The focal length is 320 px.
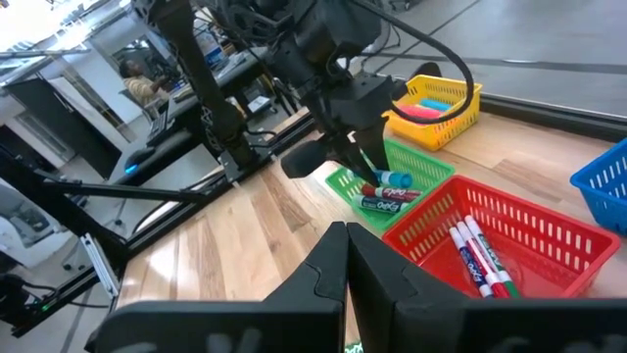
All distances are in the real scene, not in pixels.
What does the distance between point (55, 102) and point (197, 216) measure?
12.202 ft

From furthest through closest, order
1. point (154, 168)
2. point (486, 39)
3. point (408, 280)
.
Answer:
point (486, 39) > point (154, 168) > point (408, 280)

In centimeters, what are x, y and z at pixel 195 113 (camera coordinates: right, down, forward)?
(-41.4, -22.5, 110.6)

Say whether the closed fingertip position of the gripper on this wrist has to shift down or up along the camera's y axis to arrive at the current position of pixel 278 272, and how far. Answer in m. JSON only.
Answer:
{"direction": "down", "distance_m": 0.113}

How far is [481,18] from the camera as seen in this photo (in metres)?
2.917

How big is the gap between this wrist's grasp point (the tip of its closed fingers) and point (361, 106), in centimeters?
24.0

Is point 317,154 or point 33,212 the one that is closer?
point 317,154

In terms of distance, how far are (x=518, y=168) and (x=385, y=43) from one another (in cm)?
343.8

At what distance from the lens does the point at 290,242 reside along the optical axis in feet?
1.574

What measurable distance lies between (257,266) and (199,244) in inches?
7.45

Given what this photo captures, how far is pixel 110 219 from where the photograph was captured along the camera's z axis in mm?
3290

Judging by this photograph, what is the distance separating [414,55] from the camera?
2990 mm

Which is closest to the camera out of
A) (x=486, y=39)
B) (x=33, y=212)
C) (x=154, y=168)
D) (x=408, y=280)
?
(x=408, y=280)

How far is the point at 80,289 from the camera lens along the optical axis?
69.8 cm

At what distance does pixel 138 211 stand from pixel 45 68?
2.267 metres

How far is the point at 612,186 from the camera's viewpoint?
0.910ft

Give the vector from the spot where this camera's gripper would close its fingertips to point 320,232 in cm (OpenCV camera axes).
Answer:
(-0.1, 6.2, 35.6)

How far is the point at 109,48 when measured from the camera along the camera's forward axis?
4.007 m

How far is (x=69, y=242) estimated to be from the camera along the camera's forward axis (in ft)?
11.011

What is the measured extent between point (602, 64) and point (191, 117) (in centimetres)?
210.9

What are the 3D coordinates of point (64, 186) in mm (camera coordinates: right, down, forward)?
(-485, 17, 610)

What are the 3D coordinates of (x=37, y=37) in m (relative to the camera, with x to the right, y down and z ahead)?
(-3.226, -1.634, 3.676)

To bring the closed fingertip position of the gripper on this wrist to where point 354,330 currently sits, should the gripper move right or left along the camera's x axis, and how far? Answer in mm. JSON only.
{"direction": "right", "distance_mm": 30}

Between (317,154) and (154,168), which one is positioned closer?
(317,154)

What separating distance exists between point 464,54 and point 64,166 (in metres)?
4.507

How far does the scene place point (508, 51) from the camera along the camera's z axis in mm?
2255

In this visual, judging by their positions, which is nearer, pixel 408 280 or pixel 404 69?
pixel 408 280
